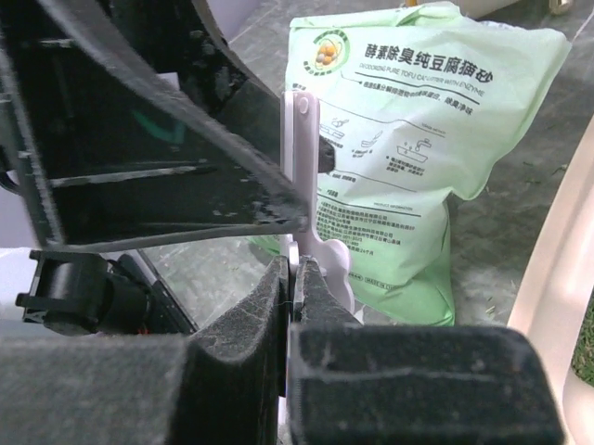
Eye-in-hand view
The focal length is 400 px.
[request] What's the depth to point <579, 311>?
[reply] approx. 0.211 m
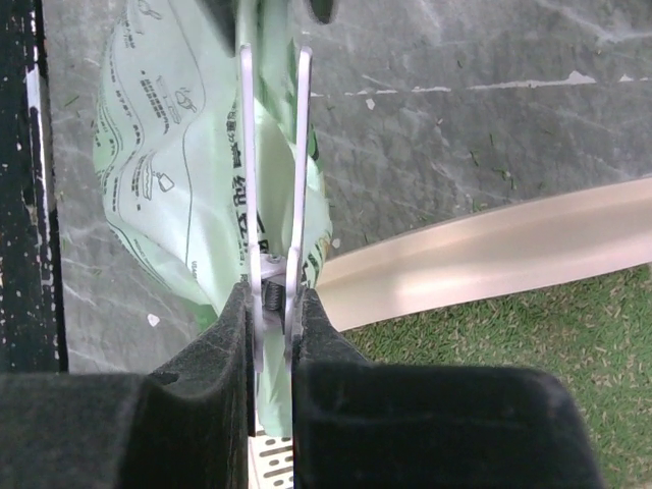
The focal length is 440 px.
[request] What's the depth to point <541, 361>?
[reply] approx. 0.352 m
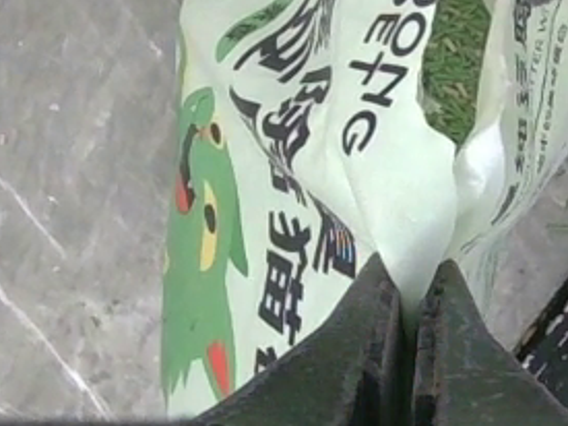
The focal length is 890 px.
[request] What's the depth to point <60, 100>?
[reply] approx. 0.387 m
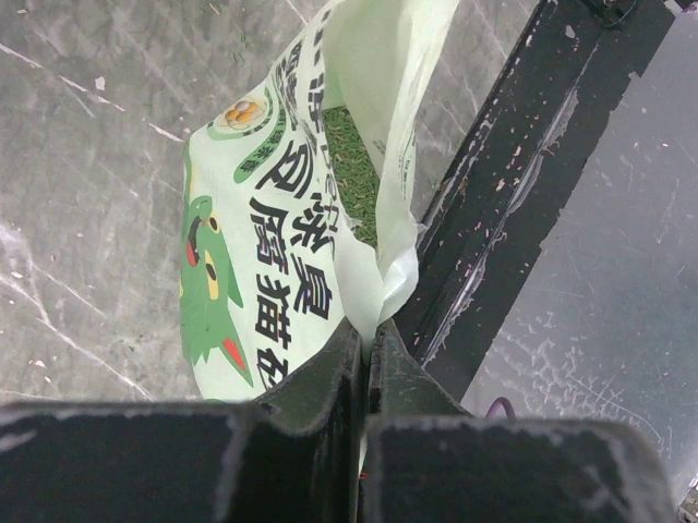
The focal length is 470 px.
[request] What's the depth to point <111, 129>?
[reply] approx. 0.341 m
